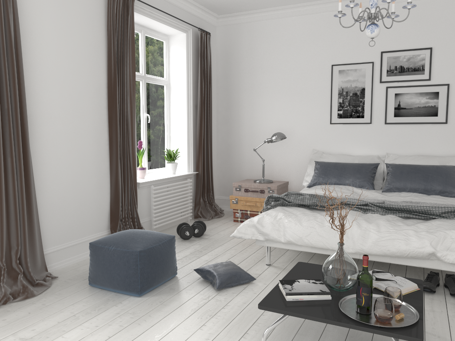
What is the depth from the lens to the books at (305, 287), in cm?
230.8
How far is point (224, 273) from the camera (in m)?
3.263
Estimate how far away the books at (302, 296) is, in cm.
230.2
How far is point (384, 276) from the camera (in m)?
2.423
